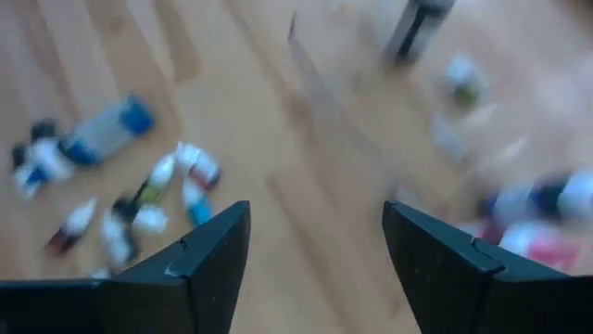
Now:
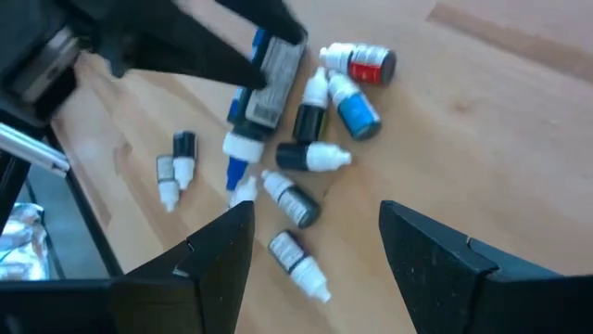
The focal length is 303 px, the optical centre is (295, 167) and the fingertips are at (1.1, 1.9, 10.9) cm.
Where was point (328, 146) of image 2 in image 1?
[160, 209]
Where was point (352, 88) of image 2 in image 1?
[191, 183]
